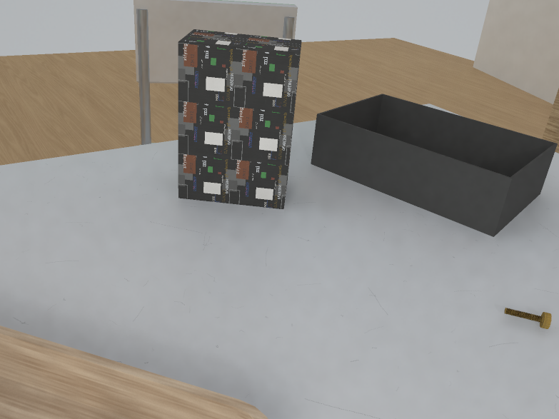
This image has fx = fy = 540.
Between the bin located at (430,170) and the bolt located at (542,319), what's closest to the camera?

bolt

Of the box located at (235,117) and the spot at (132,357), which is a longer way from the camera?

box located at (235,117)

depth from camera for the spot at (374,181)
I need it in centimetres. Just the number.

59.9

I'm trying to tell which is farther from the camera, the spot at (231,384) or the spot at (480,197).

spot at (480,197)

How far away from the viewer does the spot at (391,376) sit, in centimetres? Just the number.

35.1

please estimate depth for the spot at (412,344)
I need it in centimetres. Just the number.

38.0

